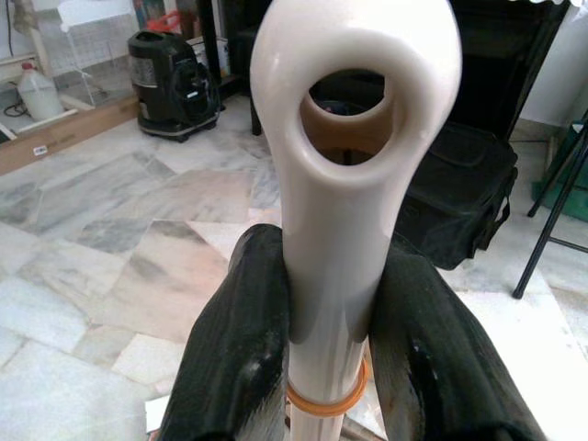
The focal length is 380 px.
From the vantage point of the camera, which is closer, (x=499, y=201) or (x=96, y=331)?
(x=96, y=331)

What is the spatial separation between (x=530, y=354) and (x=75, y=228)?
4.392ft

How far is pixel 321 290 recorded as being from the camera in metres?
0.07

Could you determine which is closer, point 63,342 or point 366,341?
point 366,341

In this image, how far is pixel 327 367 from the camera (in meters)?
0.10

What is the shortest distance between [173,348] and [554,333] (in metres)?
0.96

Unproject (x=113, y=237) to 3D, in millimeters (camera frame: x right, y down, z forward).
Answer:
(-584, 54, 1144)

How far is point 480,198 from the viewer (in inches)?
38.31

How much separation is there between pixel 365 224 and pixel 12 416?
3.315ft

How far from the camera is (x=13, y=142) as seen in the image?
4.527ft

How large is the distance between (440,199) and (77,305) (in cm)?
98.3

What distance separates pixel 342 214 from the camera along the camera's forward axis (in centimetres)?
6.4

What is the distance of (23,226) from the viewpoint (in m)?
1.17

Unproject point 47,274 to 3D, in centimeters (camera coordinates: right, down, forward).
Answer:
(-71.4, 15.2, 102.9)

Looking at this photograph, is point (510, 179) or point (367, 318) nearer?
point (367, 318)

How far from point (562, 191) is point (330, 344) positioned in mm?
1109

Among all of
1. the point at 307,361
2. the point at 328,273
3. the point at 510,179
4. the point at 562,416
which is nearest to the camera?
the point at 328,273

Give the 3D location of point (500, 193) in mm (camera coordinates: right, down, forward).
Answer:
(568, -77, 1060)

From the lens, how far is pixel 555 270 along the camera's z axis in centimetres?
112.0

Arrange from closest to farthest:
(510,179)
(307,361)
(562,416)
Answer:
(307,361) < (562,416) < (510,179)

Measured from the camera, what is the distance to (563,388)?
0.84 meters

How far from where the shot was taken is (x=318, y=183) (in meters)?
0.06

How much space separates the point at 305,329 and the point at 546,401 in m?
0.99
